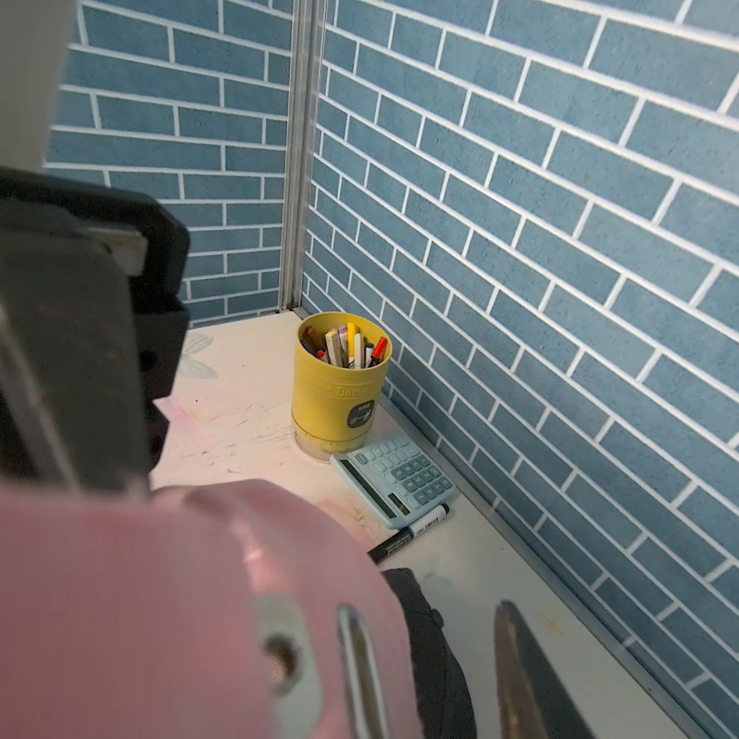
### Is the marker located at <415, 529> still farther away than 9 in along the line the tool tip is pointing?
yep

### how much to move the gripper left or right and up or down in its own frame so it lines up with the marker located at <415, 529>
left by 0.3 in; down by 11.4 in

